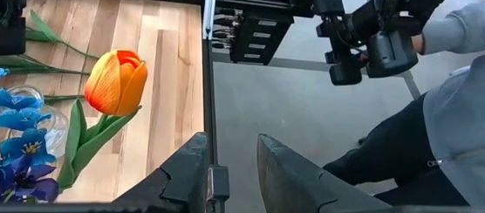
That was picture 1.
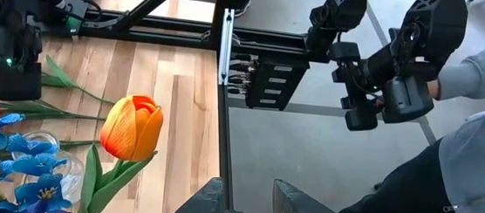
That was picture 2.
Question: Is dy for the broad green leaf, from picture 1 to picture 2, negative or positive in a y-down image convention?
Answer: positive

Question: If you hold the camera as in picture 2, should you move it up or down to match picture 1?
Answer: down

